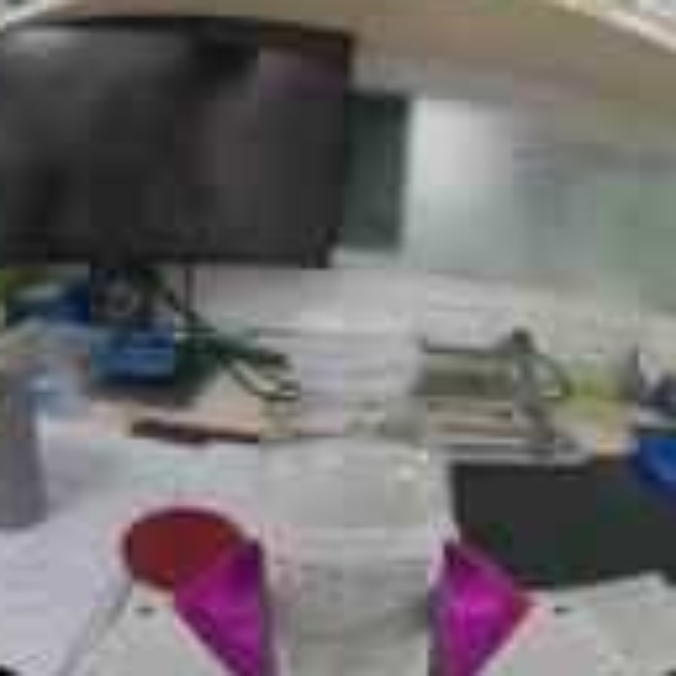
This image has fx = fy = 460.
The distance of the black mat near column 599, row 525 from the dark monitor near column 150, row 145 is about 24 in.
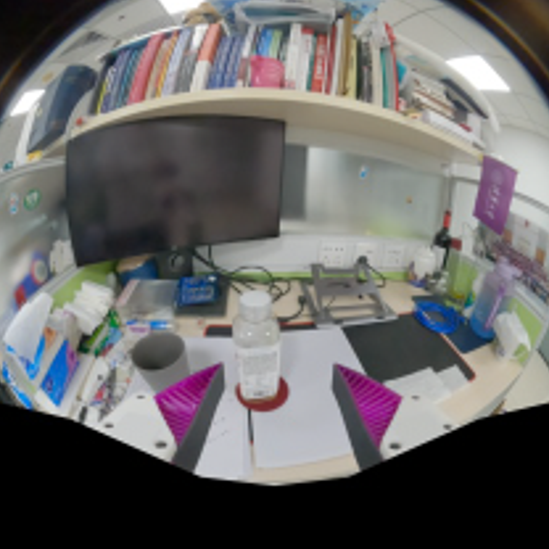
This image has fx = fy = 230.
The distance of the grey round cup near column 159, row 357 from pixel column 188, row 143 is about 17 in.
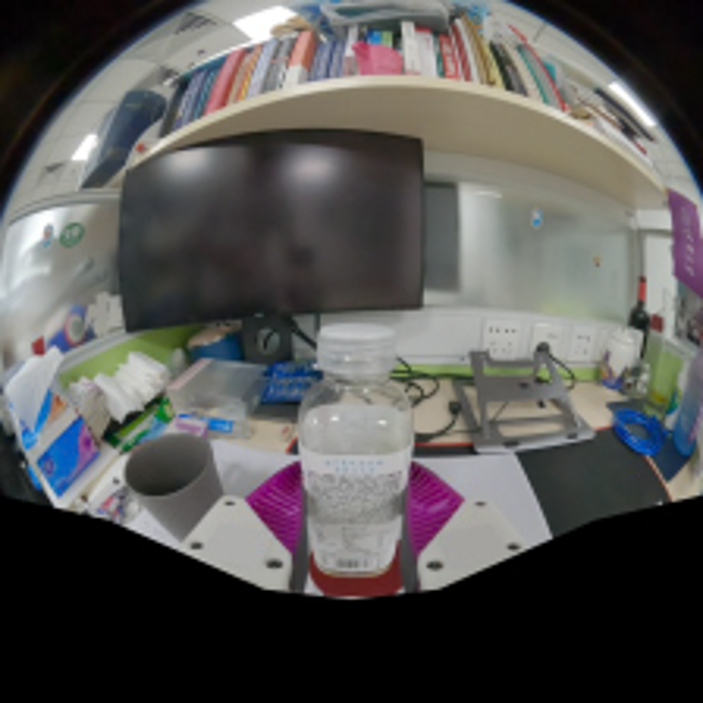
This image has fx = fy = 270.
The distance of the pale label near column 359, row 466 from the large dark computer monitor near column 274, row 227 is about 15 in.
